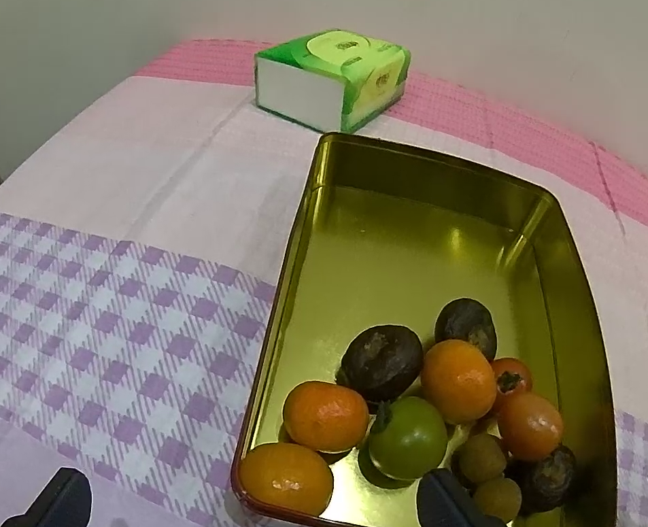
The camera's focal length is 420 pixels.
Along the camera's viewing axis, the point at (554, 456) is 0.168 m out.
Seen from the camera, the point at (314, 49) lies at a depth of 0.343 m.
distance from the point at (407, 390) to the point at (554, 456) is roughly 0.085 m
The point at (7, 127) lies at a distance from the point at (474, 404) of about 1.019 m.
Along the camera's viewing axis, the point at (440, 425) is 0.169 m out.
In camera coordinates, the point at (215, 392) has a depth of 0.194 m.
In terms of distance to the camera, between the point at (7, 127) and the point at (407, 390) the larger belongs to the point at (7, 127).
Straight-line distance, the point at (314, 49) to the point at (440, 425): 0.319 m.
